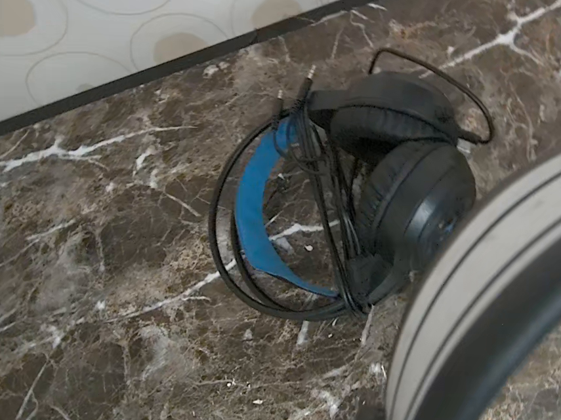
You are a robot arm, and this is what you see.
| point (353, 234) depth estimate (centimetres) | 32.6 |
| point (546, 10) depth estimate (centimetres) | 38.7 |
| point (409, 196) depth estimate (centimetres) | 28.6 |
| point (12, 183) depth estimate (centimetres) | 52.0 |
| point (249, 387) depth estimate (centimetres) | 38.6 |
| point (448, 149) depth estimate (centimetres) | 30.1 |
